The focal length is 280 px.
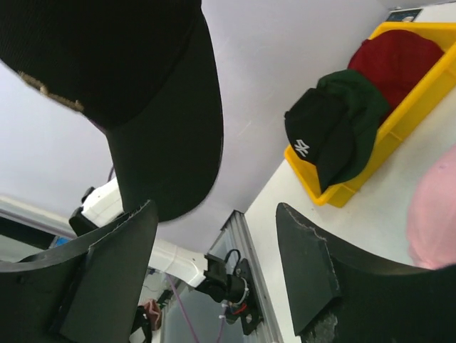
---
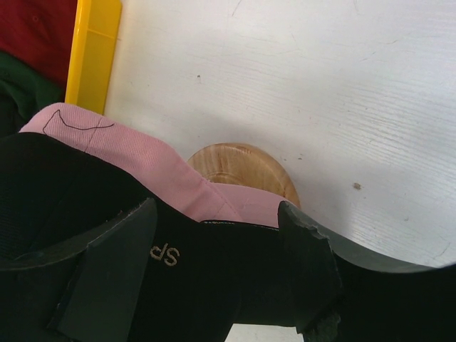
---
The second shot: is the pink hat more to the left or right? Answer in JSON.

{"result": "left"}

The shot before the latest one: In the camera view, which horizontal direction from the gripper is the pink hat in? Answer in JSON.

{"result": "right"}

